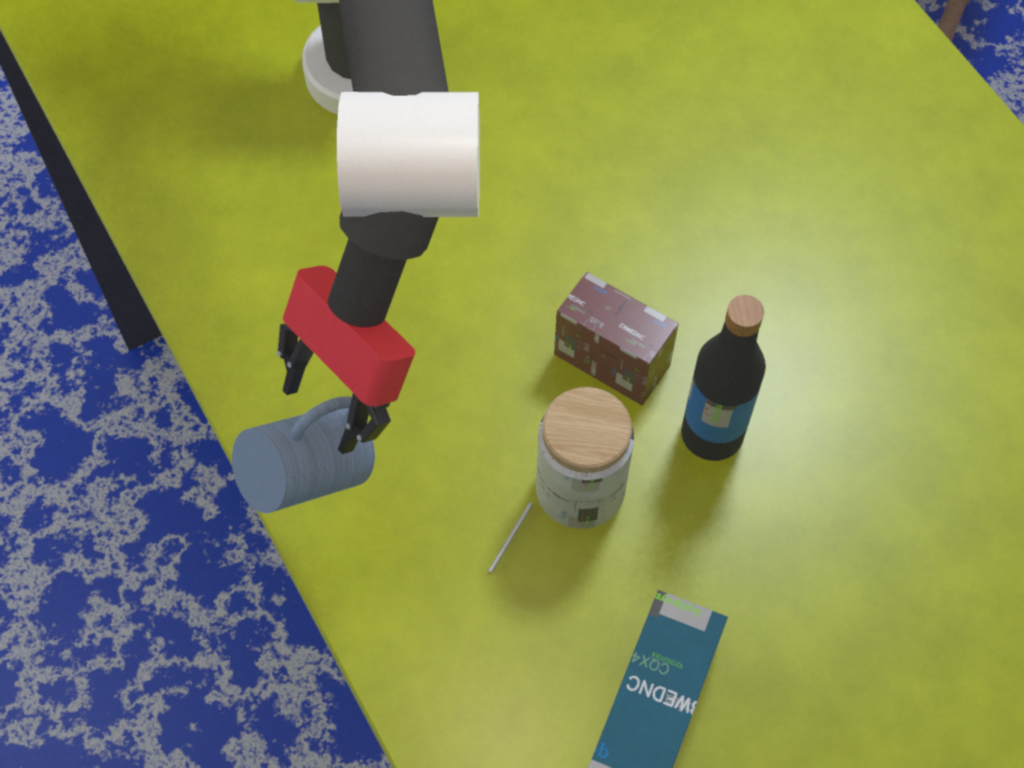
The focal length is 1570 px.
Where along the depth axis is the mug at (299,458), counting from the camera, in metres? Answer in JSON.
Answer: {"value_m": 1.27}
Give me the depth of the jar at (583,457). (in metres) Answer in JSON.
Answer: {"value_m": 1.32}
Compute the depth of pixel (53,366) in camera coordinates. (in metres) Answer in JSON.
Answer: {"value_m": 2.58}
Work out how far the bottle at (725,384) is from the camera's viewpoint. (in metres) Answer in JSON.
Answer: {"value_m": 1.34}
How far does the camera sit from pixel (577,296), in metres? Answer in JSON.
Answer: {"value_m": 1.45}
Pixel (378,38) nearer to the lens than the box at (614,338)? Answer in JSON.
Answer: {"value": true}
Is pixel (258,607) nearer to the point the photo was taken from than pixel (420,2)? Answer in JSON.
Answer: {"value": false}
